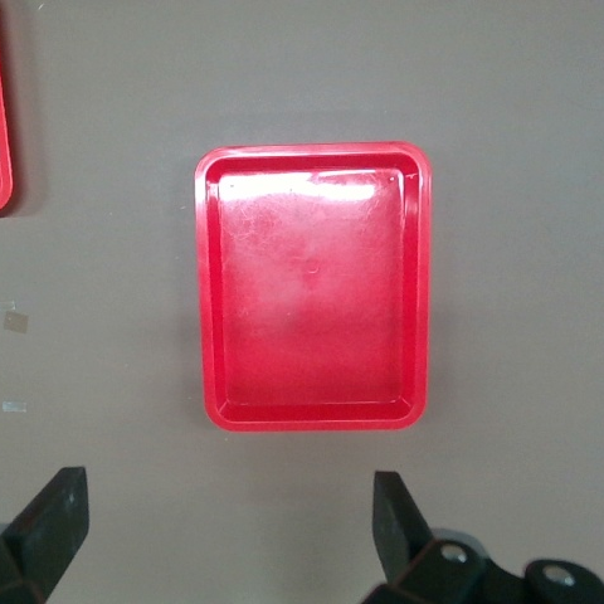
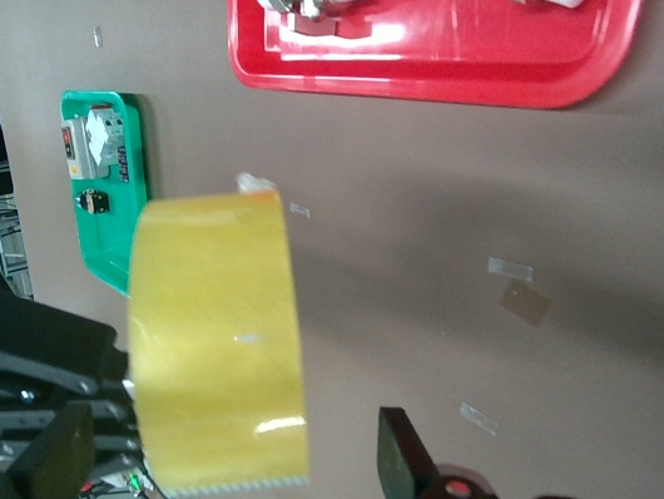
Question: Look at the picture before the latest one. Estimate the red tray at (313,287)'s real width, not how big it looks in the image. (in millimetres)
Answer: Approximately 264 mm

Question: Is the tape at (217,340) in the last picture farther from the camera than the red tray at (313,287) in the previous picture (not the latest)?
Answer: No

